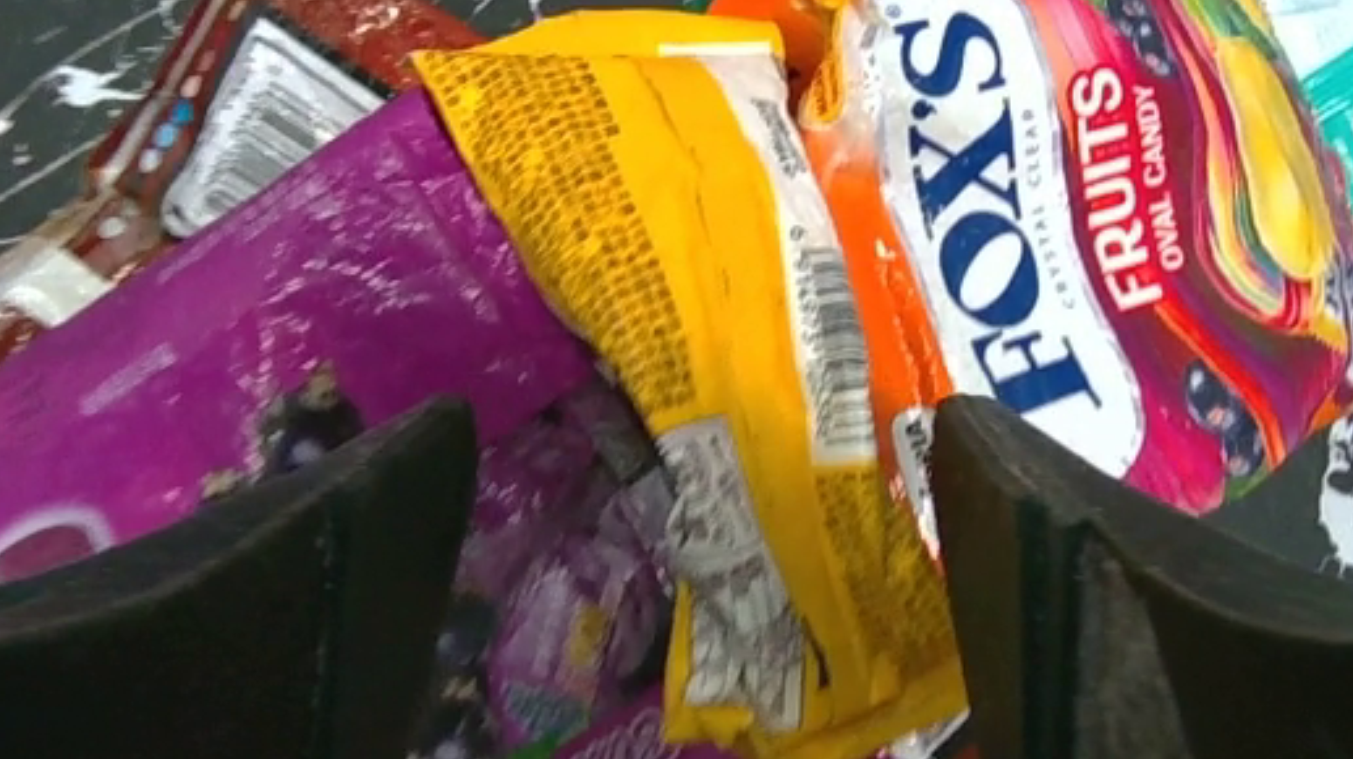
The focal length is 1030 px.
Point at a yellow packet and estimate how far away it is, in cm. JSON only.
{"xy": [710, 341], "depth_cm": 13.5}
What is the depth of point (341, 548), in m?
0.094
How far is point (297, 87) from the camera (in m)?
0.211
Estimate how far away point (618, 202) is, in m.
0.140
